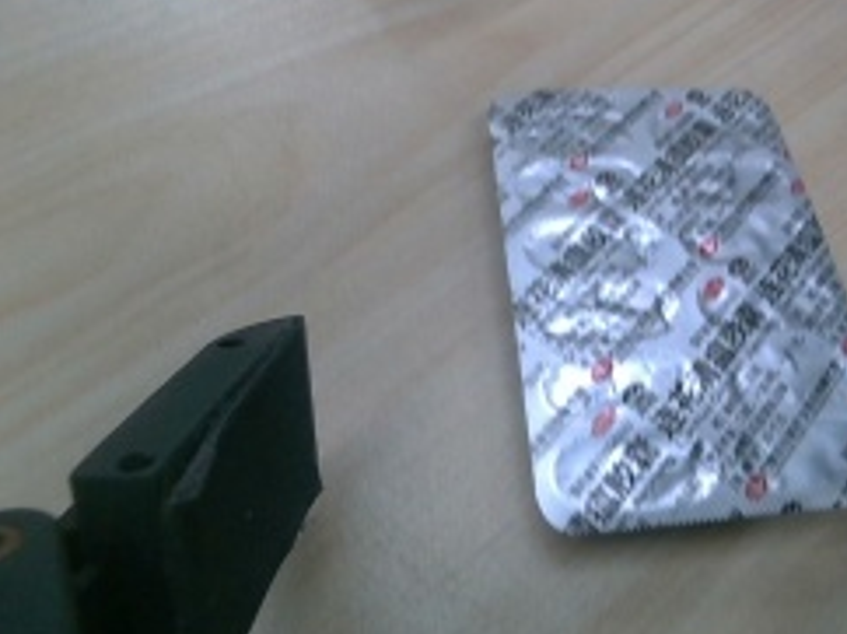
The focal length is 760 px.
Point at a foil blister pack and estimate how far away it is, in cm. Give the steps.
Location: (687, 331)
Edge pixels: (517, 321), (837, 281)
Span in pixels = √((837 − 517)² + (321 − 281)²) = 322 px
Actual span ≈ 5.6 cm
Depth = focal length × actual span ÷ span in pixels = 760 × 5.6 ÷ 322 = 13.2 cm
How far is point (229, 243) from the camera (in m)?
0.135
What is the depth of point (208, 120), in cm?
14.9
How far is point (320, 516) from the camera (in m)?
0.113
